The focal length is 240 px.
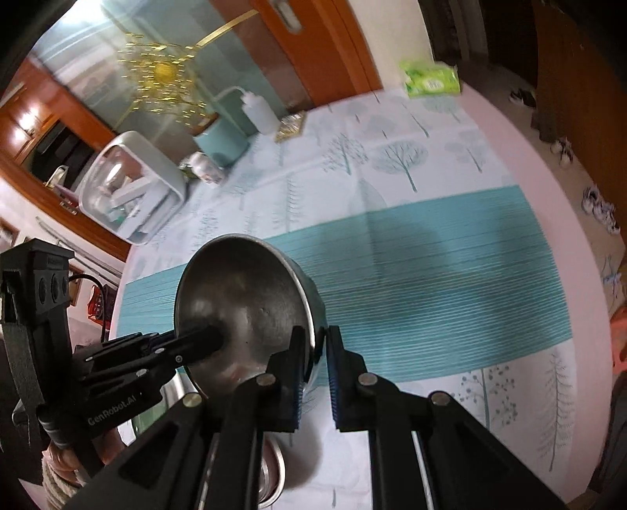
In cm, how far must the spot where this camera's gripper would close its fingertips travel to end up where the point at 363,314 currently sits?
16.2

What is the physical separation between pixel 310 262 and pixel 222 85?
561mm

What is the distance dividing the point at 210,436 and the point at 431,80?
0.635 meters

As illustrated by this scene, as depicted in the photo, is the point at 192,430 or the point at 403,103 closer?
the point at 192,430

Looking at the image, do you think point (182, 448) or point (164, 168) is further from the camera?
point (164, 168)

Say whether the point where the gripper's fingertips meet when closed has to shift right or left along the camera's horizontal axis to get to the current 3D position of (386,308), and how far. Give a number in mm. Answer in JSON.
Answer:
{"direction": "right", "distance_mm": 84}

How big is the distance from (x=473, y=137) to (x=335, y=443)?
51.4 cm

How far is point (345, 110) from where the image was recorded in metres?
0.474

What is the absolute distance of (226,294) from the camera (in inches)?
6.40

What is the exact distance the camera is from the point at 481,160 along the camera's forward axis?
0.286 m

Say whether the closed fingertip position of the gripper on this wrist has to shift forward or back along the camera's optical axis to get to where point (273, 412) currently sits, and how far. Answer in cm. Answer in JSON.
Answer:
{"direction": "back", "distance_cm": 6.2}

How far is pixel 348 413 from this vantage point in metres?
0.067

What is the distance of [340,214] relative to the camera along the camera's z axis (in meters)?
0.354

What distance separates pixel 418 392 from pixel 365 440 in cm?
8.1

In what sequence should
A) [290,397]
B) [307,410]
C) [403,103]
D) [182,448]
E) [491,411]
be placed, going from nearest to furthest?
[182,448] < [290,397] < [491,411] < [307,410] < [403,103]

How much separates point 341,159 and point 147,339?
403 millimetres

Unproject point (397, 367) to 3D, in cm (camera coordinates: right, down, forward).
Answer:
(9.2, 10.7, 23.9)

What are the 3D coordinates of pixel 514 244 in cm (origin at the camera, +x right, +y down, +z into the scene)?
(25.4, -3.2, 22.6)

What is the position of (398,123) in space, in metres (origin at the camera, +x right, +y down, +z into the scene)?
(0.165, -0.288, 0.386)

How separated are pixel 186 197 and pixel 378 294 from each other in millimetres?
602

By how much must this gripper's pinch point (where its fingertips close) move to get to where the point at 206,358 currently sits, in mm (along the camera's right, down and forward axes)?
(-80, 28, 24)

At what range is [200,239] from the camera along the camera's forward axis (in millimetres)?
483

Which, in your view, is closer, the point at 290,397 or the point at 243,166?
the point at 290,397

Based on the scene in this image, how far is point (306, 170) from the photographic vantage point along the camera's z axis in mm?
427

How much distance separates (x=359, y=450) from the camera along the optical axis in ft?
0.700

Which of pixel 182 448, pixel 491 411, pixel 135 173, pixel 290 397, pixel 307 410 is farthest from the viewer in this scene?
pixel 135 173

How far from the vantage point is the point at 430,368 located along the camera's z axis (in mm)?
224
